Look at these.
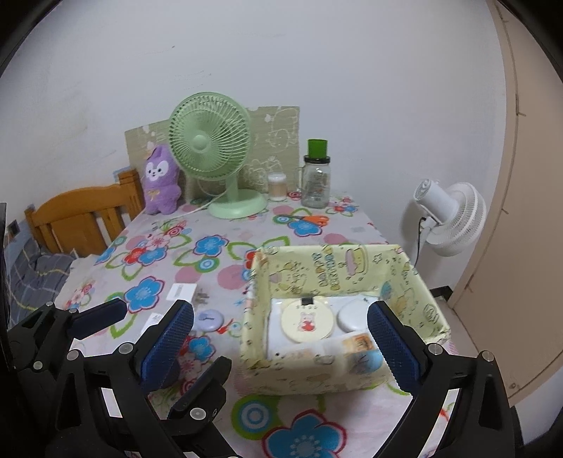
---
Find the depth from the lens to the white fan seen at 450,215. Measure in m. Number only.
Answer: 0.562
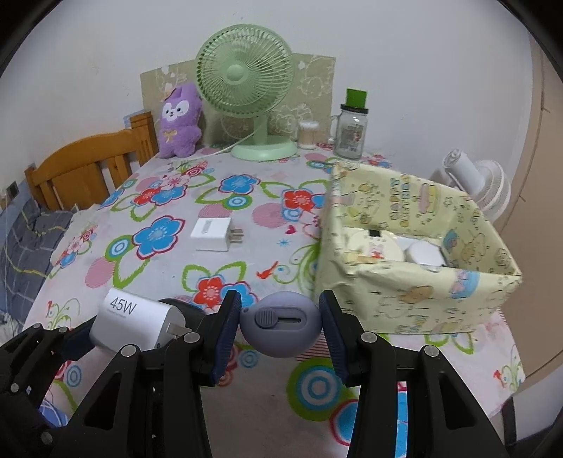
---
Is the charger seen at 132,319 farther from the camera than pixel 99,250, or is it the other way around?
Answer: pixel 99,250
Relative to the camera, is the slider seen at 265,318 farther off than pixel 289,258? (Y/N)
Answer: N
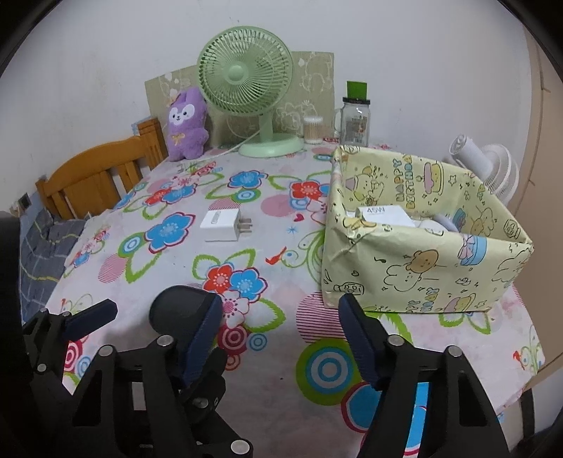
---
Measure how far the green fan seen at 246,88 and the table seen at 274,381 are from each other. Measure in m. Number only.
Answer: 0.470
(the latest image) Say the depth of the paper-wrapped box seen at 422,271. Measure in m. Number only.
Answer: 0.124
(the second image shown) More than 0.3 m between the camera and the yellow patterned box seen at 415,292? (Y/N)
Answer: N
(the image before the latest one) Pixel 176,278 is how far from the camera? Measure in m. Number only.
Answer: 0.227
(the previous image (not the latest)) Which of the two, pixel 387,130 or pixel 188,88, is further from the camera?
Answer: pixel 387,130
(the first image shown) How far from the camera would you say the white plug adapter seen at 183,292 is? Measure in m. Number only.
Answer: 0.307
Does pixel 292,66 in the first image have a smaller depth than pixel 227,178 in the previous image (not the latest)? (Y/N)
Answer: N
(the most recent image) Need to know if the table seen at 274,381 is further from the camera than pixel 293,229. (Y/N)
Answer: N
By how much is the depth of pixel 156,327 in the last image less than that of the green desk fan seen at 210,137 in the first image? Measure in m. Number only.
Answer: 0.239
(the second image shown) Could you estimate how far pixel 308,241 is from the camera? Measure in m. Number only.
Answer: 0.278
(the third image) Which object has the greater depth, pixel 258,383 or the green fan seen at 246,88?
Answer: green fan seen at 246,88
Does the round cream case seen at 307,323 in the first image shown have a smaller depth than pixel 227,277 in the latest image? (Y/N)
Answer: N
